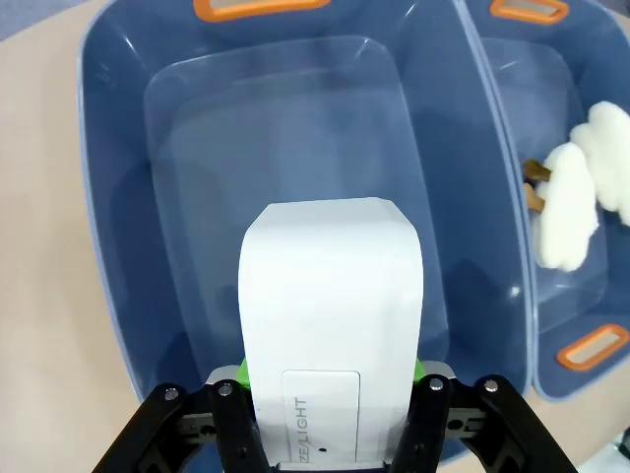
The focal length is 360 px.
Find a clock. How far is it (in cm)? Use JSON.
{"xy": [330, 297], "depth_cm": 8.5}
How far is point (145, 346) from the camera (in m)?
0.156
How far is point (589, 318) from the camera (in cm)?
24.9
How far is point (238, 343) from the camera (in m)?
0.230
